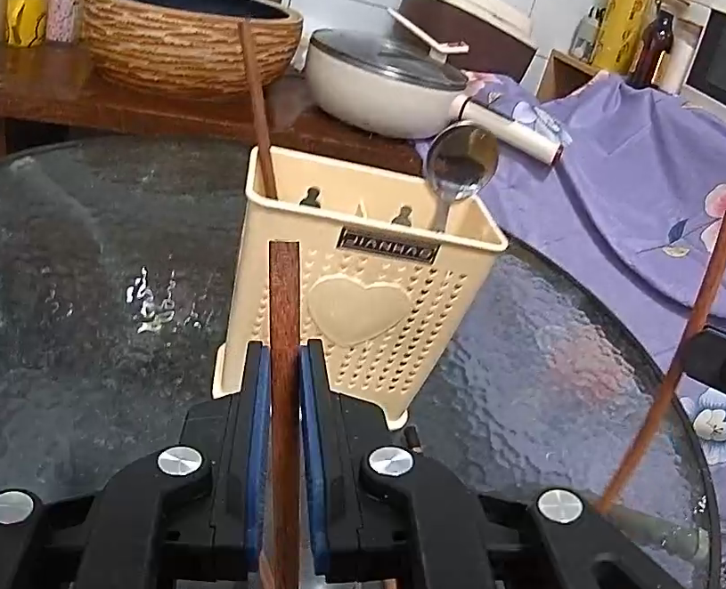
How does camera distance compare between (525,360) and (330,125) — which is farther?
(330,125)

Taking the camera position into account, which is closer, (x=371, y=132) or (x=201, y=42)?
(x=201, y=42)

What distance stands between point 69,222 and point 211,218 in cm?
14.3

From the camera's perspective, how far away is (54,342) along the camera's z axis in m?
0.335

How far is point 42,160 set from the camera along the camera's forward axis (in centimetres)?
51.8

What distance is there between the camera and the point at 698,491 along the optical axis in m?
0.398

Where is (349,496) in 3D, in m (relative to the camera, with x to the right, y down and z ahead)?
(-0.001, 0.031, 0.079)

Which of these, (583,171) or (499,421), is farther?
(583,171)

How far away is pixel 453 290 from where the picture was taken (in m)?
0.304

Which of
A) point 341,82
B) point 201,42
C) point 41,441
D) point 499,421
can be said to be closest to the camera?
point 41,441

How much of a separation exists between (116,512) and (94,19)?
0.847 m

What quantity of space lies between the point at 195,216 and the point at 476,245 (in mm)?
335

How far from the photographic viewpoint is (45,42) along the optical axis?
0.859 meters

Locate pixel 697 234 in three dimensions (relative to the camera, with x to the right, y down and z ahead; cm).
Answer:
(57.5, -7.9, 80.5)

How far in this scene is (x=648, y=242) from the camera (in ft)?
2.744

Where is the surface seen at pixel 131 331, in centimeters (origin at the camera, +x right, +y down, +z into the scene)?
(-16.6, 3.0, 37.0)

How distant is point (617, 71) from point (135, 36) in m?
1.061

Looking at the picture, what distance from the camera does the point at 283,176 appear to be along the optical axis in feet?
1.046

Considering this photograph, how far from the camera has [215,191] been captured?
0.578 m

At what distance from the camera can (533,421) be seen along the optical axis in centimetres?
42.5

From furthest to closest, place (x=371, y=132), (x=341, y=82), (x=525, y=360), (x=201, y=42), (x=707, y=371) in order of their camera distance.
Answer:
1. (x=371, y=132)
2. (x=341, y=82)
3. (x=201, y=42)
4. (x=525, y=360)
5. (x=707, y=371)

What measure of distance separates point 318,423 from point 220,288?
1.207ft

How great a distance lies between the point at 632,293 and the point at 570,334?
318mm
